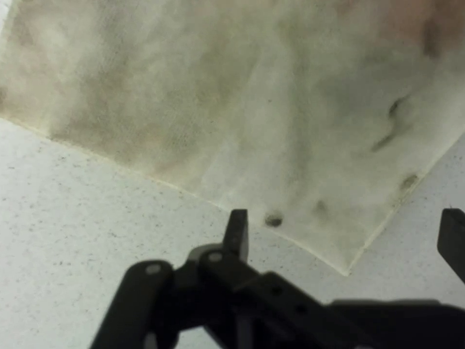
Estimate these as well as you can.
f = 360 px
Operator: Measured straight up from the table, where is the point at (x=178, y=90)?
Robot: 0 millimetres.
